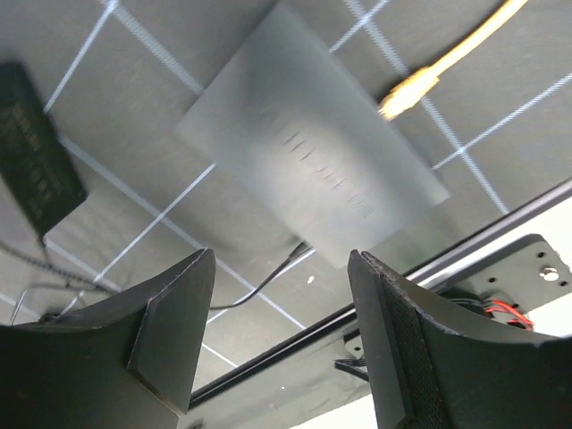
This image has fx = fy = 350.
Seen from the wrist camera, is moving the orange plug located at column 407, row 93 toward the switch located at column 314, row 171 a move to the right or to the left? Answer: left
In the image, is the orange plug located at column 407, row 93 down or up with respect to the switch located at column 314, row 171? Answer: up
